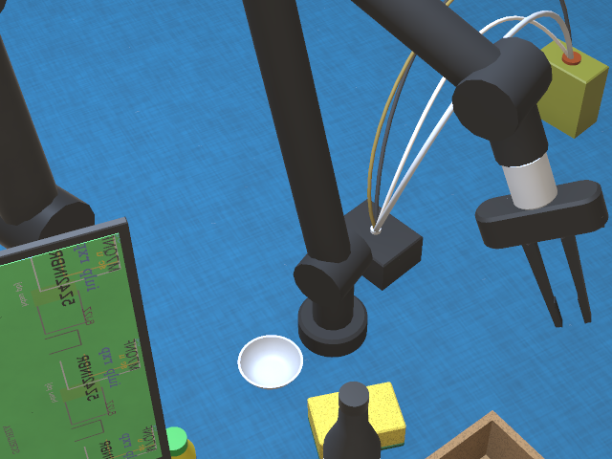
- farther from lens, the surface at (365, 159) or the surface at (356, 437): surface at (365, 159)
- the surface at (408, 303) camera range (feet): 5
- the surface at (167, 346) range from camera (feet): 5
